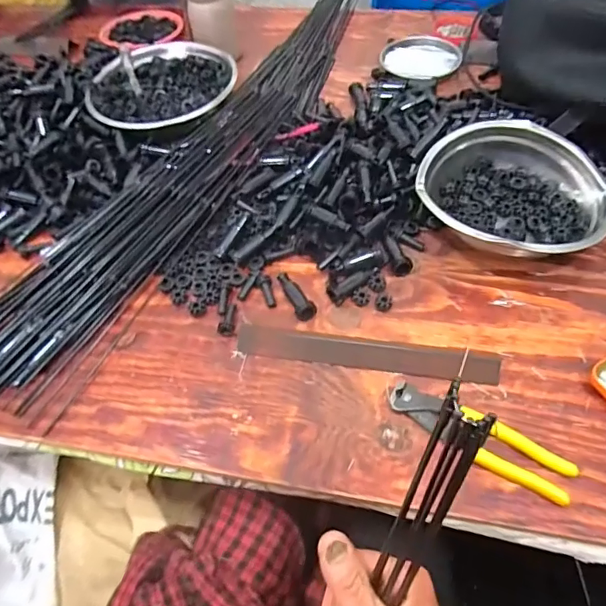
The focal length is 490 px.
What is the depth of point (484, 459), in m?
0.43
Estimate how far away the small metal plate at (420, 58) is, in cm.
85.4
